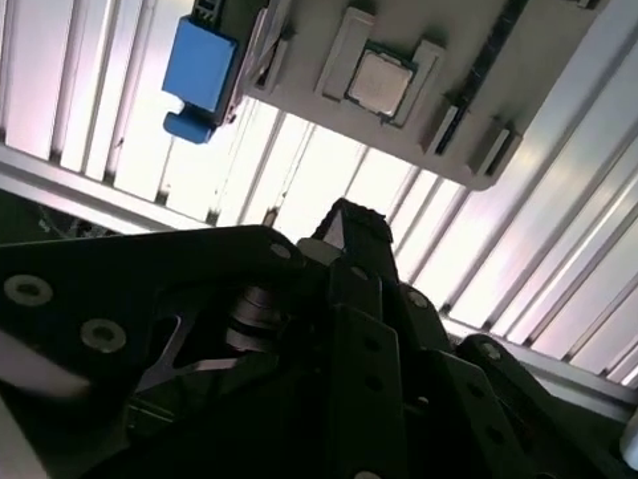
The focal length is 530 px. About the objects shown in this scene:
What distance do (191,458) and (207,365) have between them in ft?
0.13

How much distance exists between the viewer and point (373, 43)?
0.33 metres

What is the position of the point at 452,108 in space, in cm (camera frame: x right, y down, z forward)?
(8.1, -7.9, 32.1)

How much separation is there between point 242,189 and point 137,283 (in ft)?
1.01

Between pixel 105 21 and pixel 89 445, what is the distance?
13.16 inches

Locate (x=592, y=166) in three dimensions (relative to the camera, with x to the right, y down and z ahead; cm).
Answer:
(18.9, -5.0, 36.5)

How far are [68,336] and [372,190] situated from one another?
0.33 meters

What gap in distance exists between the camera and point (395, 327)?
0.389ft

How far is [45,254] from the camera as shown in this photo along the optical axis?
82 mm

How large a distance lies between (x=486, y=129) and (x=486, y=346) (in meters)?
0.25

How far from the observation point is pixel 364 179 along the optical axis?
38.0 cm

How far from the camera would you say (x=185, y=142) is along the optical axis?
37.4 cm

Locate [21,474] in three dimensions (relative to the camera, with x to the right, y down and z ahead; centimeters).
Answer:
(-3.9, 3.1, 6.7)

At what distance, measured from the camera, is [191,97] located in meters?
0.20

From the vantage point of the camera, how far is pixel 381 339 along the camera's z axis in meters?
0.10

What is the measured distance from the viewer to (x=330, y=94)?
0.34 metres

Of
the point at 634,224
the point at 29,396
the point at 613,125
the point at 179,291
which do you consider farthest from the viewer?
the point at 634,224

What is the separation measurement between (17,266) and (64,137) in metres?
0.34

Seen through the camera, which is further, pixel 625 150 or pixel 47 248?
pixel 625 150

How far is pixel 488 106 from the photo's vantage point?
0.34 m

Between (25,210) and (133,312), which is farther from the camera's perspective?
(25,210)

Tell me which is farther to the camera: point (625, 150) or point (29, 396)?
point (625, 150)

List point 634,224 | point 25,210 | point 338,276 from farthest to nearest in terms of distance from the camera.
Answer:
point 25,210 → point 634,224 → point 338,276
